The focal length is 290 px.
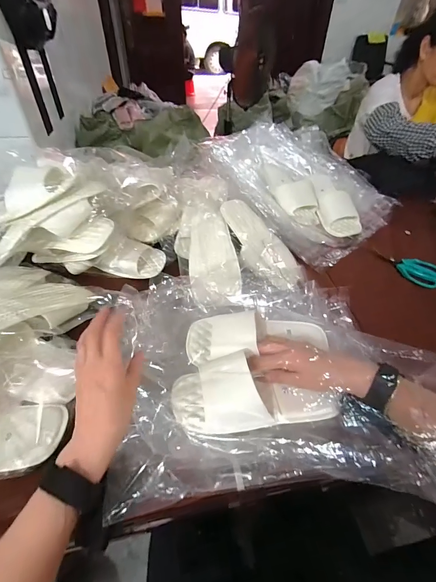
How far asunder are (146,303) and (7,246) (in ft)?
0.928

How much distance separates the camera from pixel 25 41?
1.132m

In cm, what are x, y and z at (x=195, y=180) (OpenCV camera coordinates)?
(-5.6, -27.9, 73.6)

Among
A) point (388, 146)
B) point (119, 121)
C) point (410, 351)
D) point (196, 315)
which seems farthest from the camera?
point (119, 121)

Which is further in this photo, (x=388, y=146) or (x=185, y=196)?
(x=388, y=146)

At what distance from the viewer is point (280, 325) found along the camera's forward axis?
504 mm

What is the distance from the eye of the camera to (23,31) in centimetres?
110.2

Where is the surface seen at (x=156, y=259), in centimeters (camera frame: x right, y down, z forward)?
(-13.4, -6.9, 63.6)

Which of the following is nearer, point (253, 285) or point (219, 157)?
point (253, 285)

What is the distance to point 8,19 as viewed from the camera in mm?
1047

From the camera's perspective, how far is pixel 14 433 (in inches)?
14.78

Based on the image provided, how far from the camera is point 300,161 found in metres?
0.858

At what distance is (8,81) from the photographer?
3.493 feet

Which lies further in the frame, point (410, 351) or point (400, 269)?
point (400, 269)

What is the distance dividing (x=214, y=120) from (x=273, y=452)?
248.2 cm

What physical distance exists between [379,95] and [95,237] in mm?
1164

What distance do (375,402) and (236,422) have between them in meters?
0.171

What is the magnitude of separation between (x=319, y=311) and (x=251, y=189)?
14.74 inches

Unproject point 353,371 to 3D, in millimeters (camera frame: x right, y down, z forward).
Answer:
(172, 103, 370)

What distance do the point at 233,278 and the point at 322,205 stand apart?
1.243 feet

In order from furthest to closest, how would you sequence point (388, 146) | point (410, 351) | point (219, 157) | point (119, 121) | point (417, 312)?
1. point (119, 121)
2. point (388, 146)
3. point (219, 157)
4. point (417, 312)
5. point (410, 351)

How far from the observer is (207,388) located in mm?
389

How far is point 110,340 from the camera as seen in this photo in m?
0.346
